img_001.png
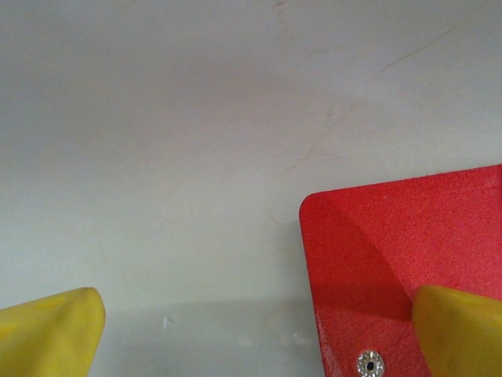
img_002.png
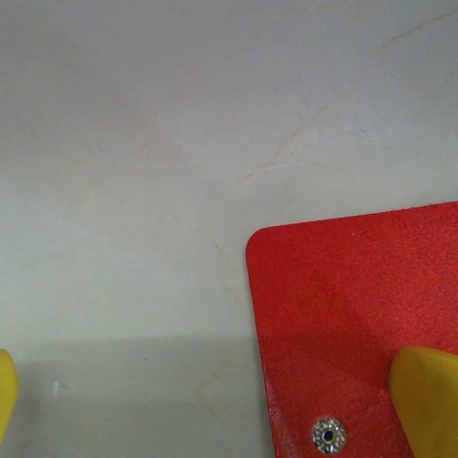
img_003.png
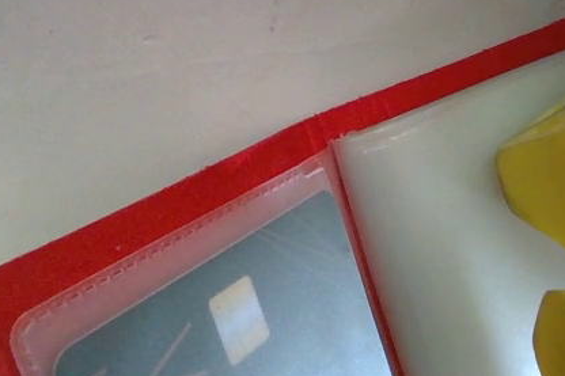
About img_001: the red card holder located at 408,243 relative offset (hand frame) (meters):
0.048 right, 0.015 up, 0.010 forward
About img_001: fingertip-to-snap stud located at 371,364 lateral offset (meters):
0.036 right
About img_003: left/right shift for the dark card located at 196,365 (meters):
0.015 left
